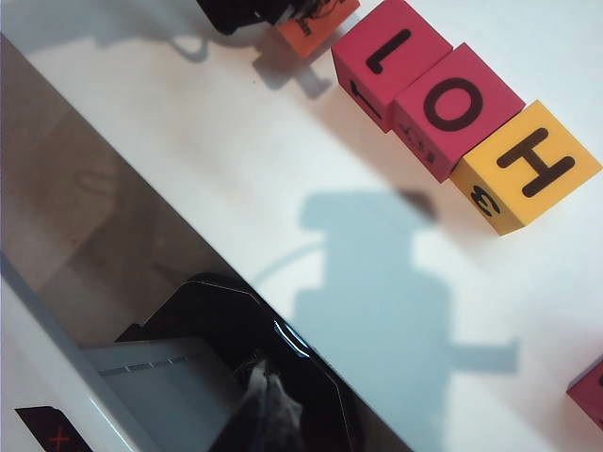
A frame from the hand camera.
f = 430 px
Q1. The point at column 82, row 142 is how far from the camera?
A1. 118.0 centimeters

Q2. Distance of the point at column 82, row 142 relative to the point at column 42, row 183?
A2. 15.9 centimeters

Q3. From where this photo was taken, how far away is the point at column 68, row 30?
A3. 35.0 centimeters

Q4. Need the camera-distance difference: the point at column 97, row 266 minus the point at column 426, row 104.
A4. 89.5 centimeters

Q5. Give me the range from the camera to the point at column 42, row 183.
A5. 118.9 centimeters

